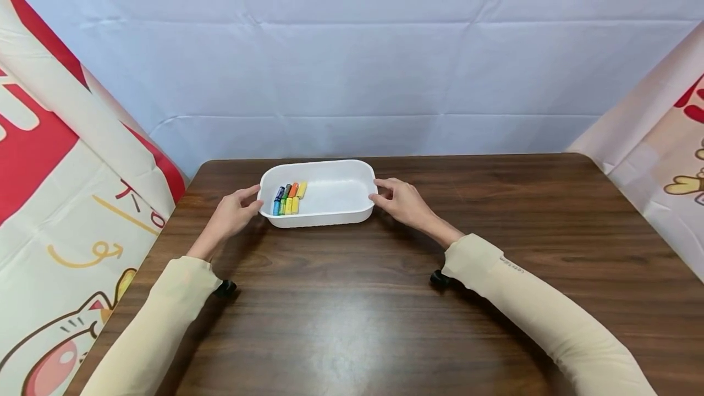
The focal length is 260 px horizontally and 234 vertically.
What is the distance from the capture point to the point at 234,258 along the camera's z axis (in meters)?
0.527

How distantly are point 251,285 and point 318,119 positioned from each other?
16.15 inches

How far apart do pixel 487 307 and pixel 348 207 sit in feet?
1.074

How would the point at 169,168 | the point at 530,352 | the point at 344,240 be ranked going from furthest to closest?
the point at 169,168 > the point at 344,240 > the point at 530,352

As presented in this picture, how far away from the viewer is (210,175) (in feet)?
2.324

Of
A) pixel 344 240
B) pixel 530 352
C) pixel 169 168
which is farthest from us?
pixel 169 168

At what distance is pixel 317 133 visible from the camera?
2.081ft

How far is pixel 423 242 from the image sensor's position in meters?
0.524

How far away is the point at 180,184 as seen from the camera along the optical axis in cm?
65.7

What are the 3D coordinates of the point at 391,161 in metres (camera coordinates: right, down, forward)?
(0.125, -0.109, 0.713)

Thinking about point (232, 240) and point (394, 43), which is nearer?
point (394, 43)

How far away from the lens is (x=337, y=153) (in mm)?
693

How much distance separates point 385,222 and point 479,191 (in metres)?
0.232

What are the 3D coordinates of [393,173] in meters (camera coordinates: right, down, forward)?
(0.123, -0.069, 0.670)

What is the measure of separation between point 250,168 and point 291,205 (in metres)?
0.219

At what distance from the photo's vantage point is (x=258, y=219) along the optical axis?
23.27 inches

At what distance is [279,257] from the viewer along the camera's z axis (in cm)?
52.3

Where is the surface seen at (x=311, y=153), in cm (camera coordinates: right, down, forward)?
(-9.1, -12.9, 69.2)

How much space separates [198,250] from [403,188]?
1.172 feet

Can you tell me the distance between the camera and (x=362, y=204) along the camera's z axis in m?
0.585

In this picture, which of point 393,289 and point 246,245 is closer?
point 393,289

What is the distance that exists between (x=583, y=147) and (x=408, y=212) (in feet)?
1.686
